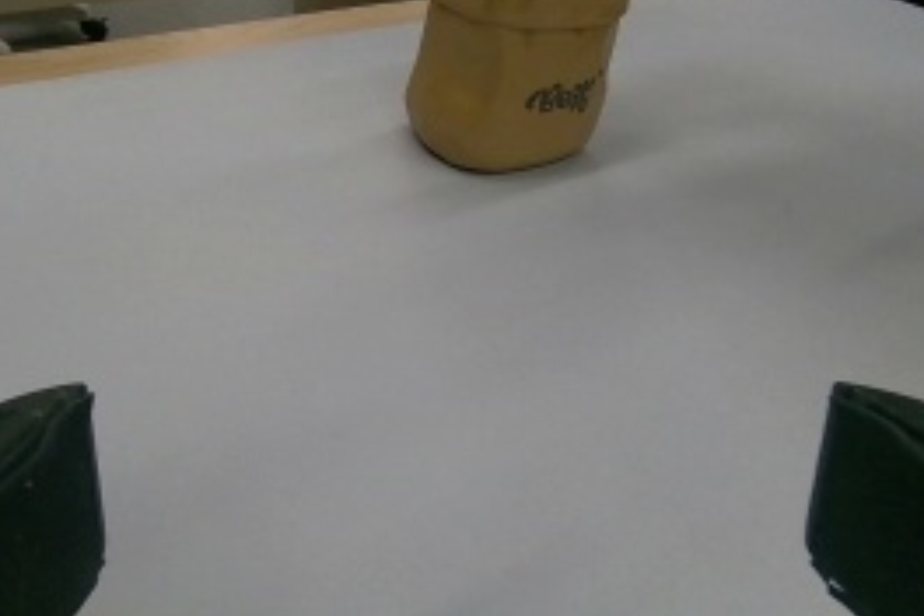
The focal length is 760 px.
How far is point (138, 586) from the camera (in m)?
0.168
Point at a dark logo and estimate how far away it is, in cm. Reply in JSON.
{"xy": [565, 96], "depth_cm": 30.3}
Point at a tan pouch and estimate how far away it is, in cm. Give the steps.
Pixel: (509, 85)
Opposite edges: (426, 33), (607, 73)
Size in pixels = √((607 − 426)² + (73 − 33)²) = 185 px
True size ≈ 7.5 cm
Distance = focal length × true size / size in pixels = 760 × 7.5 / 185 = 30.8 cm
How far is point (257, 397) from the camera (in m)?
0.215
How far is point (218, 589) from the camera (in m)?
0.169
